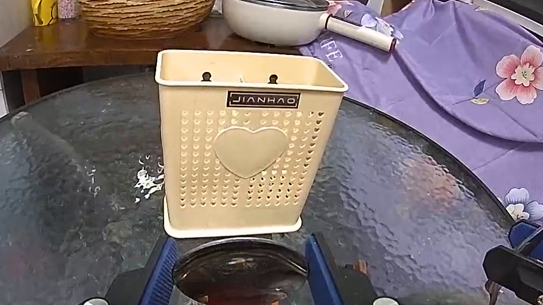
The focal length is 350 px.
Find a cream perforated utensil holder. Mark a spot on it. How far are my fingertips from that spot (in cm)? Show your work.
Where the fingertips would meet: pixel (242, 241), depth ≈ 13.1 cm
Cream perforated utensil holder: pixel (249, 144), depth ≈ 26.7 cm
Ahead = object depth - fingertip depth = 26.7 - 13.1 = 13.6 cm
Right of the fingertips ≈ 0.5 cm
Down from the fingertips ≈ -4.0 cm
Total distance = √(ahead² + right² + down²) = √(13.6² + 0.5² + (-4.0)²) = 14.2 cm
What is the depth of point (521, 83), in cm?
63.4
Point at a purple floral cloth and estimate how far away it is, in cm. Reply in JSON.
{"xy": [498, 110], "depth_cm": 66.2}
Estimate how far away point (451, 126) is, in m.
0.715
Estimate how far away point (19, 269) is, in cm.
25.3
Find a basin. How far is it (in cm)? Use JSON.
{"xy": [146, 2], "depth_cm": 71.8}
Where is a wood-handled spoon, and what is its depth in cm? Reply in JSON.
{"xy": [243, 279], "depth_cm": 10.9}
